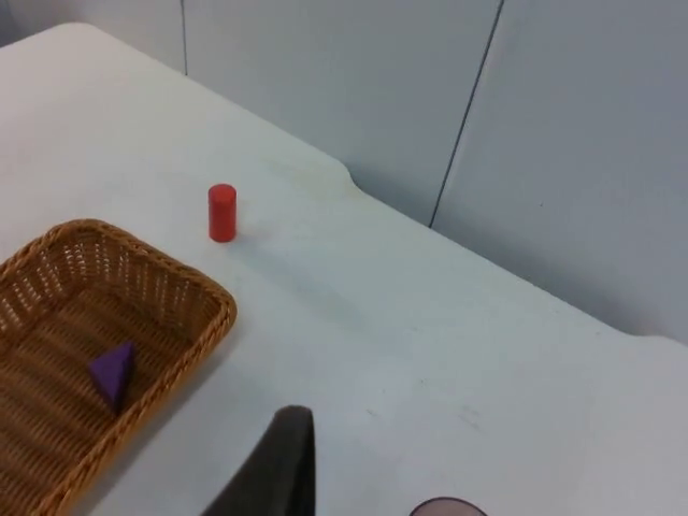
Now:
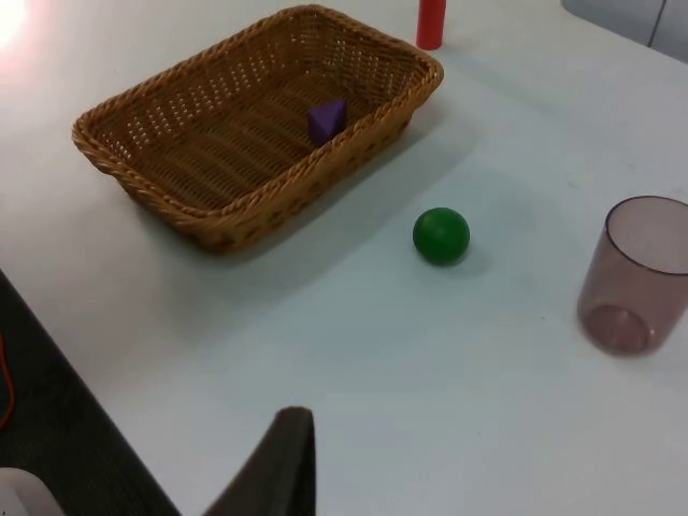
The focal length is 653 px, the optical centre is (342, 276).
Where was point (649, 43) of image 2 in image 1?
[432, 220]
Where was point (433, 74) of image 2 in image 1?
[226, 312]
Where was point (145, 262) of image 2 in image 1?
out of view
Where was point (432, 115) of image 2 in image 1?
[231, 332]
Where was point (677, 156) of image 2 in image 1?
[464, 364]
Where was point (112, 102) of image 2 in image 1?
out of view
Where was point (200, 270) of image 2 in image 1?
out of view
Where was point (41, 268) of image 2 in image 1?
out of view
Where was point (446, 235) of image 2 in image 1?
out of view
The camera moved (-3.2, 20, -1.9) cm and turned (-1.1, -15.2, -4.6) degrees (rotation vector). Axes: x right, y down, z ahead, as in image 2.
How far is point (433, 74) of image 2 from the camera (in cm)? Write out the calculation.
In image 1: (226, 312)
Lens distortion: small
Corrected for the turn = (226, 312) rotated by (1.1, 15.2, 4.6) degrees = (398, 297)
Disparity in y = 297 - 74 = 223 px
Pixels from centre = 297 - 276 = 21 px
Depth = (focal length · move down - pixels from centre · move ahead) / disparity = (653 · 20 - 21 · (-1.9)) / 223 = (13060 - (-39.9)) / 223 = 13099.9 / 223 = 58.7 cm
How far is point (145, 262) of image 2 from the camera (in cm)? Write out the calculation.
In image 1: out of view, so can't triangulate
Depth ≈ 52.8 cm
